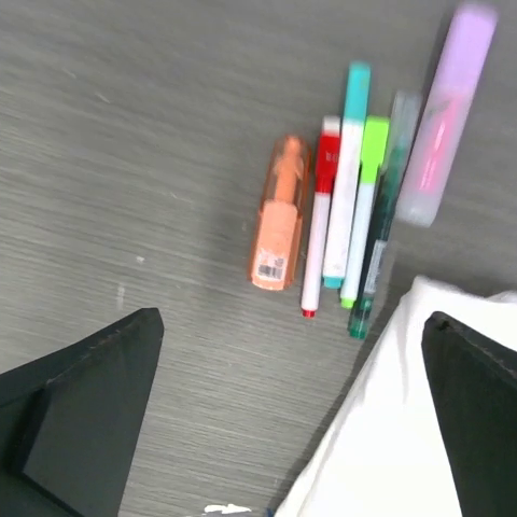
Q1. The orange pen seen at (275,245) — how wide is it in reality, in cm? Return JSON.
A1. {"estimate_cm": 2.3}

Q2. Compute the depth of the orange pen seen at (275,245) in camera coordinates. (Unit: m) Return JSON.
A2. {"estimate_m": 0.258}

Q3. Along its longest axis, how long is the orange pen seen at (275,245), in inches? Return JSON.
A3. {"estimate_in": 3.4}

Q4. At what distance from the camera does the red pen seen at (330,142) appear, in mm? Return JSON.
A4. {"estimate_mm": 254}

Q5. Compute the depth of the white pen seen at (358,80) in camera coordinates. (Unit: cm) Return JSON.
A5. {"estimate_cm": 25.2}

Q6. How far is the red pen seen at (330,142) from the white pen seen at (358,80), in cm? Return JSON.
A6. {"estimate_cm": 3.7}

